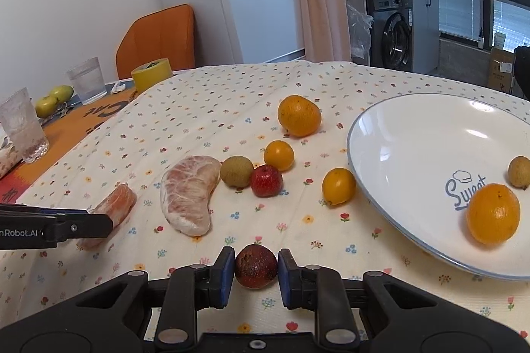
Prompt: How much jaw opening does the reddish fruit at (267, 181) require, in cm? Just the number.
Response: 2.5

Prompt: Which is nearer to us in this shot, the yellow tape roll or the reddish fruit at (267, 181)?
Response: reddish fruit

Prompt: Could you work out the distance between the reddish fruit at (267, 181) and the yellow tape roll at (146, 76), in cm? Just the number.
Response: 40.6

